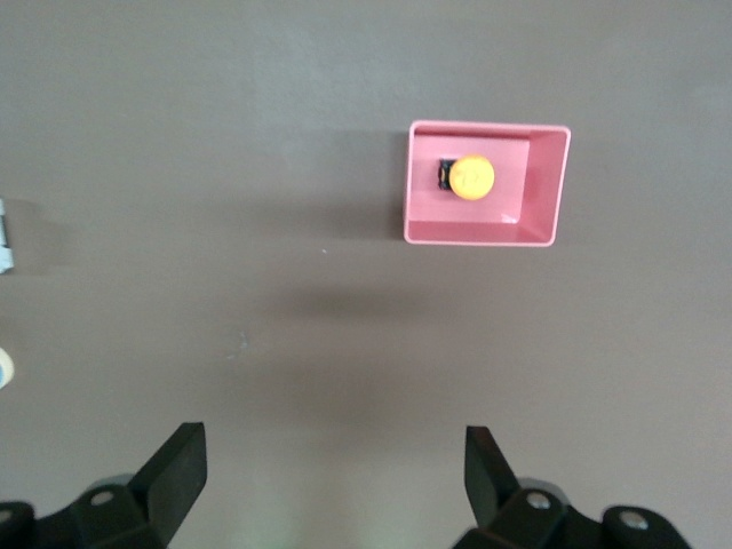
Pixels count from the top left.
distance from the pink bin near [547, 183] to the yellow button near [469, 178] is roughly 3.9 in
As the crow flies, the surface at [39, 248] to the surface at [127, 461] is 10.9 in.
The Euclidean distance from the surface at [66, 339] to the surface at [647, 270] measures 26.4 in.
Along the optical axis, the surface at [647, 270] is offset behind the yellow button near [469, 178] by 5.1 in.
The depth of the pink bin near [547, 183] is 17.0 in.
